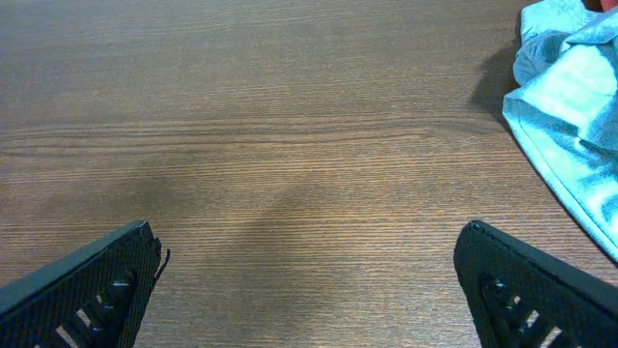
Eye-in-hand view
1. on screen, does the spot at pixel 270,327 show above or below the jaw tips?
below
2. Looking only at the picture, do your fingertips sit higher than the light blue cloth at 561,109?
no
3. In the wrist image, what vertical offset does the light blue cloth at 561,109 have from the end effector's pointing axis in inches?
up 0.8
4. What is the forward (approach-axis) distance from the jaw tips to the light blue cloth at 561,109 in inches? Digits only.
6.0
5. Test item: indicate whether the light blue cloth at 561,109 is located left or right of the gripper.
right
